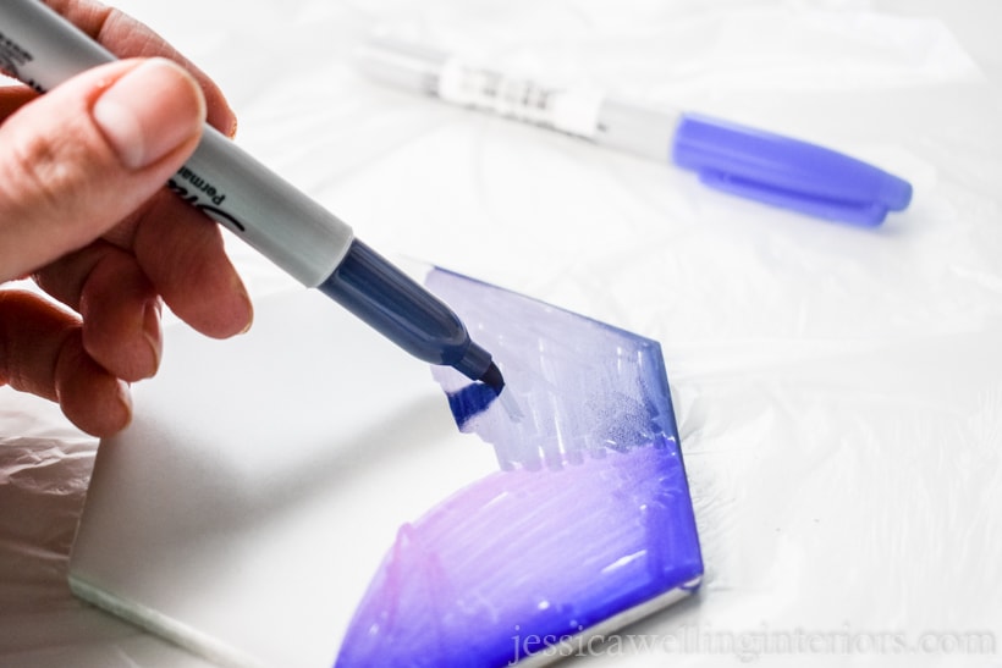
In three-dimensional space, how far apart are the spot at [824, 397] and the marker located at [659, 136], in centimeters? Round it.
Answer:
~9 centimeters.
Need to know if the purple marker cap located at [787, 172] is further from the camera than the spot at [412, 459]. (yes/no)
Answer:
Yes.
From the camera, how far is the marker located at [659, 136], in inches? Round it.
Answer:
~14 inches.
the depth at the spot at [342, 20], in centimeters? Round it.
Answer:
~41 centimeters.
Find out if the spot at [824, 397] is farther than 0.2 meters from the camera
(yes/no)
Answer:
Yes.
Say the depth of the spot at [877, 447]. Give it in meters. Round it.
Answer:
~0.30 meters.
